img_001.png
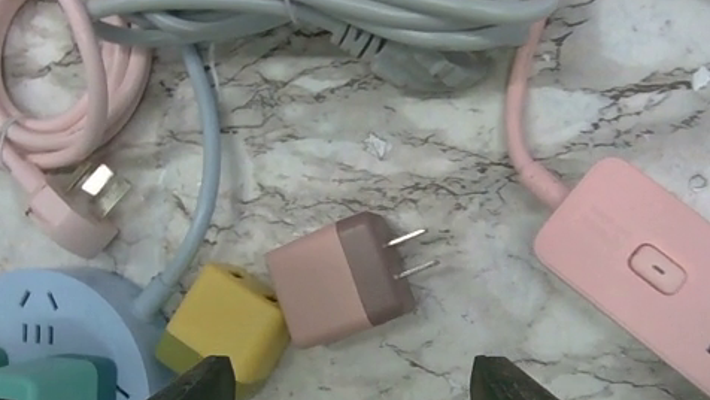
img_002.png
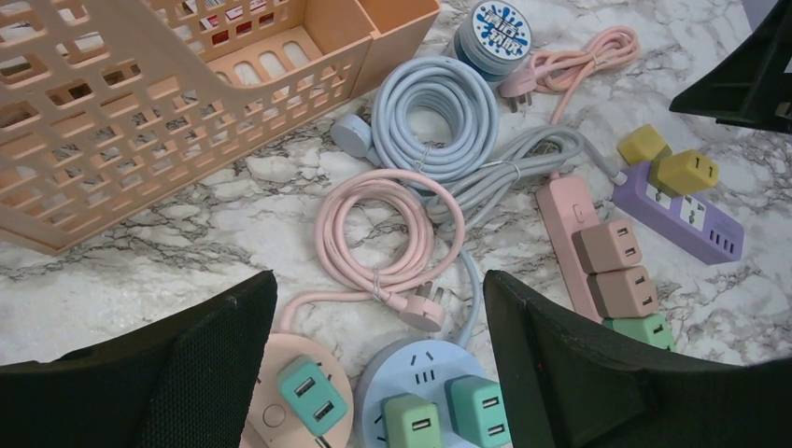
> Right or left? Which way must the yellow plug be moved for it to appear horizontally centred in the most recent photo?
Left
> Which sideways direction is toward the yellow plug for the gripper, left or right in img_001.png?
Left
